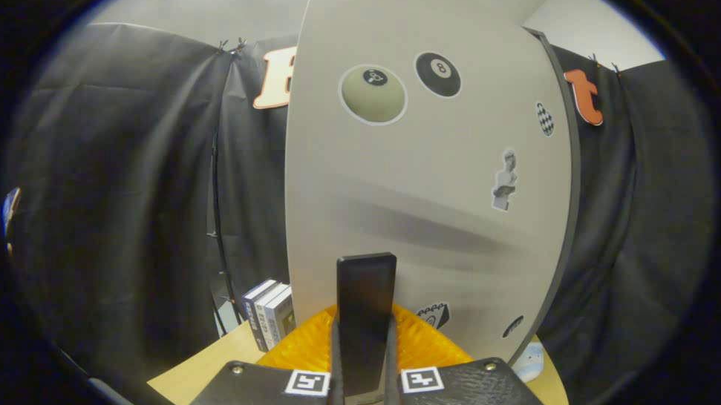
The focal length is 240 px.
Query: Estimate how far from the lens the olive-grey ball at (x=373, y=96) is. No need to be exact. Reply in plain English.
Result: The olive-grey ball at (x=373, y=96) lies at roughly 0.13 m from the camera.
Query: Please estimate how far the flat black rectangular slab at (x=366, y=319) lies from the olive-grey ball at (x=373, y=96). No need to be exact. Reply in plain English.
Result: Between the flat black rectangular slab at (x=366, y=319) and the olive-grey ball at (x=373, y=96), the distance is 0.15 m.
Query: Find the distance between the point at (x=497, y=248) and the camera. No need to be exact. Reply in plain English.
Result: From the lens, the point at (x=497, y=248) is about 0.15 m away.
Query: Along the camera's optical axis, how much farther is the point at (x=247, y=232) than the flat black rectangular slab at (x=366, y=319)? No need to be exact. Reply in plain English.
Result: The point at (x=247, y=232) is farther from the camera than the flat black rectangular slab at (x=366, y=319) by 0.63 m.
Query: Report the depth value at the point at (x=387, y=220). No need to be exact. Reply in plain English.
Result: The image puts the point at (x=387, y=220) at a depth of 0.14 m.
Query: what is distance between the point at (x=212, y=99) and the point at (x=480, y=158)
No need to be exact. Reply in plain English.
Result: The vector from the point at (x=212, y=99) to the point at (x=480, y=158) has a length of 0.89 m.
